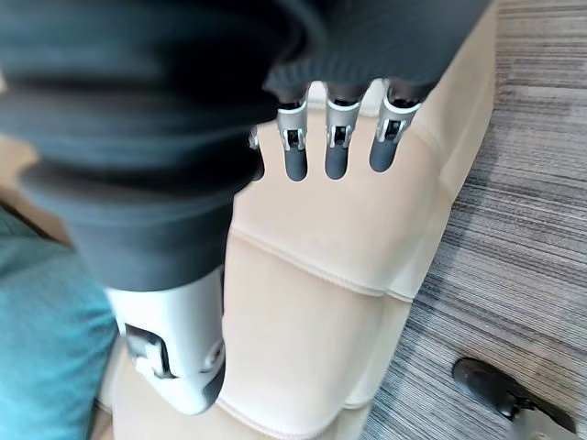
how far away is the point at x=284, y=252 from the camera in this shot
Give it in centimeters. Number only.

33.0

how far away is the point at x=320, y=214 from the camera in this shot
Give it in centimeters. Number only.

32.5

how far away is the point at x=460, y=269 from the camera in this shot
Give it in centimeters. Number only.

58.9

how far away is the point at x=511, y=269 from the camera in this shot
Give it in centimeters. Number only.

54.3

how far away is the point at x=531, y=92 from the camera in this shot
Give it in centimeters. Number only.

52.3

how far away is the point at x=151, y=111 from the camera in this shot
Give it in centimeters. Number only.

4.6

